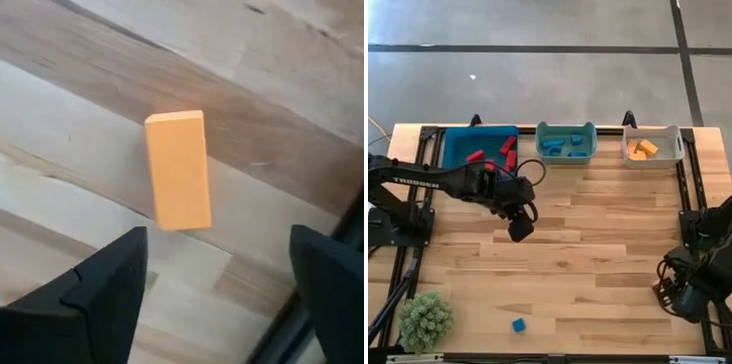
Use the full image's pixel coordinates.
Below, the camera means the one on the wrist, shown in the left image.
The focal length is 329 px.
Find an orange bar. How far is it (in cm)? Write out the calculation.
Pixel: (177, 169)
Edges: (150, 174), (208, 168)
Size in the image = √((208 − 150)² + (174 − 168)²) = 58 px
Physical size ≈ 3.0 cm
Depth = focal length × physical size ÷ size in the image = 329 × 3.0 ÷ 58 = 17.0 cm
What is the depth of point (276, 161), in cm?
19.8
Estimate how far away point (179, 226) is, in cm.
17.9
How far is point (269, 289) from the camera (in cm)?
23.0
